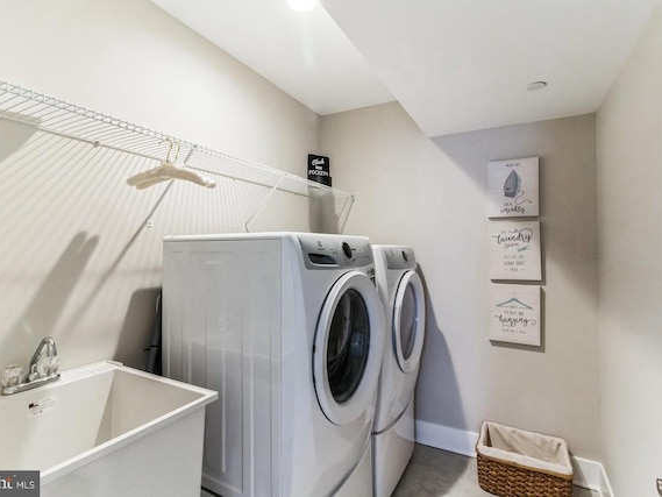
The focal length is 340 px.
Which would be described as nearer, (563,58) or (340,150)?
(563,58)

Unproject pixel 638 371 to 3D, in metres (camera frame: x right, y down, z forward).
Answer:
(1.17, 0.47, 1.29)

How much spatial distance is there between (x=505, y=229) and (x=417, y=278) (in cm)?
68

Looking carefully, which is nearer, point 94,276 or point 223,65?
point 94,276

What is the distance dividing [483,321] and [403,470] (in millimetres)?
1065

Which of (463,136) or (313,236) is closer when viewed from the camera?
(313,236)

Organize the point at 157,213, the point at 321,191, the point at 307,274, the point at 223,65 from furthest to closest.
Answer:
the point at 321,191
the point at 223,65
the point at 157,213
the point at 307,274

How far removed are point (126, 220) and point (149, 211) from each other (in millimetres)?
124

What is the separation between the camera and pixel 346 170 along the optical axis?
284 cm

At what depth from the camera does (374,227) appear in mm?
2700

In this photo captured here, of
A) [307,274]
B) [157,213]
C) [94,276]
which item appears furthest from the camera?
[157,213]

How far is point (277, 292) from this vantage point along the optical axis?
1.18 metres

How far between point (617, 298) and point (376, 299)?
1.16m

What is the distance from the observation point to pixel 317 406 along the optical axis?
1222mm

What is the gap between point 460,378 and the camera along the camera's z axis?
2381mm

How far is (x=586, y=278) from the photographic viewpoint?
6.66ft

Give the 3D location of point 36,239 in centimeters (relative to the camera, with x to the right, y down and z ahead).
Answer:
(-106, -3, 123)

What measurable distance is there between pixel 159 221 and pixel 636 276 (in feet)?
6.76

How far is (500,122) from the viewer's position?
2197mm

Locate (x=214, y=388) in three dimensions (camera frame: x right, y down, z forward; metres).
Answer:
(-0.46, 0.55, 1.35)

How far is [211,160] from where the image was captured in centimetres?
182

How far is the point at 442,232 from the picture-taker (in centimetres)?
243

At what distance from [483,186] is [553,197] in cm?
41
